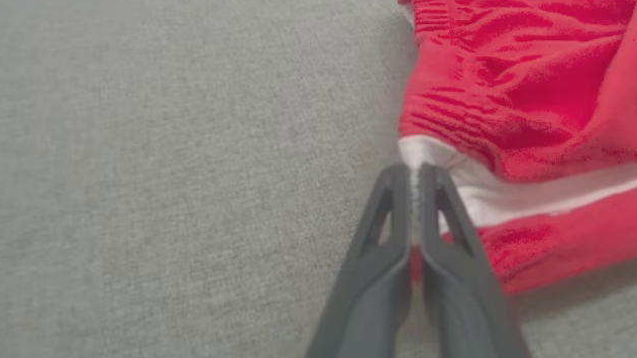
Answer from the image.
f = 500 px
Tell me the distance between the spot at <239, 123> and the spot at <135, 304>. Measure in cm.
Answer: Somewhere around 7.4 cm.
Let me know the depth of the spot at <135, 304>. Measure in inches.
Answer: 6.0 in from the camera.
